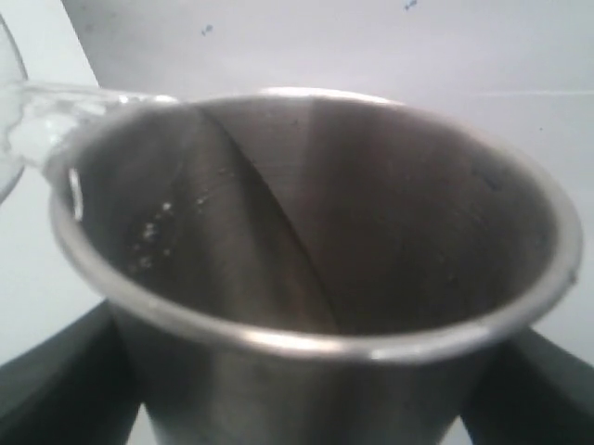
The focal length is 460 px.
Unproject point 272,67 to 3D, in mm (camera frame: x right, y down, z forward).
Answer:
(-23, -134, 450)

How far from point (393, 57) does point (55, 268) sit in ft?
1.09

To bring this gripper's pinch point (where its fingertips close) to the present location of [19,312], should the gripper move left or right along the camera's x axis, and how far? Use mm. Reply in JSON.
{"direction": "left", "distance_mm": 172}

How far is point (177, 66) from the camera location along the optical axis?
46.8 cm

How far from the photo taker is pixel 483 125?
432 millimetres

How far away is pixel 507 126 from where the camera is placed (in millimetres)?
429

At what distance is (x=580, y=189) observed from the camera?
432mm

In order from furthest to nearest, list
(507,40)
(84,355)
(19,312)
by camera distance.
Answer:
1. (507,40)
2. (19,312)
3. (84,355)

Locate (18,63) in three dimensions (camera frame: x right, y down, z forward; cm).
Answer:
(-20.7, -10.4, 34.5)

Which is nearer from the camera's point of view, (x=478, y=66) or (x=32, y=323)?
(x=32, y=323)

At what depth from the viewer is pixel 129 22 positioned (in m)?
0.47

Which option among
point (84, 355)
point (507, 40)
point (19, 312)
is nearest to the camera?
point (84, 355)

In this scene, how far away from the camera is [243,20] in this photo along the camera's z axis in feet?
1.47

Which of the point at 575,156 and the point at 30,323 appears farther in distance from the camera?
the point at 575,156

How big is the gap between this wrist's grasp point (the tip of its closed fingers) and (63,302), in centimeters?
25.5

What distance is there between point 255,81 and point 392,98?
135 millimetres

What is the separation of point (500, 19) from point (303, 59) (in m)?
0.18

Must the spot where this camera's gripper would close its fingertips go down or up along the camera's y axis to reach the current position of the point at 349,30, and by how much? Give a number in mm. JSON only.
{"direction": "up", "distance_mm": 195}

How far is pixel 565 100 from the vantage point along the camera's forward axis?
418 millimetres

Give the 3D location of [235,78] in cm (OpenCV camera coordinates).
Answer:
(-6.1, -12.5, 46.0)

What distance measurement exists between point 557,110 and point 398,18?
16.8 cm

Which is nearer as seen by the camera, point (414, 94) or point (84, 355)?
point (84, 355)

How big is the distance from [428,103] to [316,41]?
0.12 m

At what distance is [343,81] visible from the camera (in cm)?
44.1

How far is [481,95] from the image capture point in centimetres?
42.6

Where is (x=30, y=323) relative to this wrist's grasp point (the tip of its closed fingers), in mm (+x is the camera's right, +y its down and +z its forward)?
(-167, 41, 168)

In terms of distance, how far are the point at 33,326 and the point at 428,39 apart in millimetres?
387
